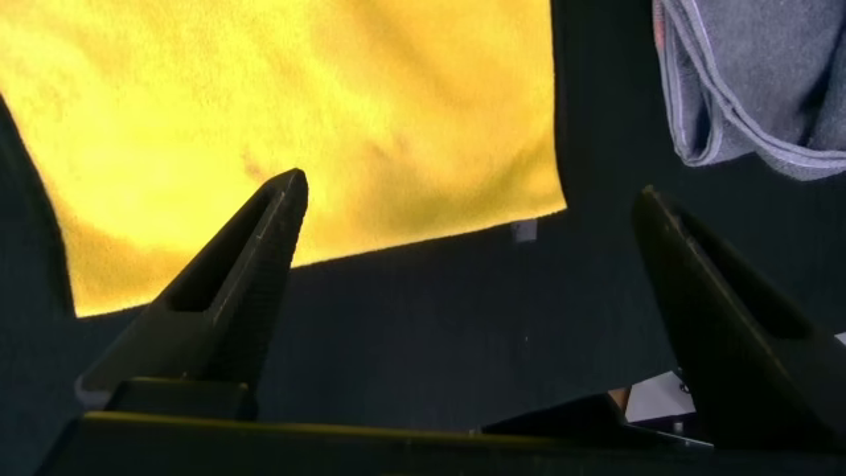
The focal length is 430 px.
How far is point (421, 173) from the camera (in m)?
0.250
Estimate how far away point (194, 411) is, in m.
0.062
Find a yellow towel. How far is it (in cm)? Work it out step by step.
Location: (304, 107)
Edge pixels: (32, 158), (555, 158)
Apparent size = 555 - 32 = 523 px
Physical size ≈ 28.0 cm
Distance = focal length · physical size / apparent size = 430 · 28.0 / 523 = 23.0 cm
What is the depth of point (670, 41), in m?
0.253
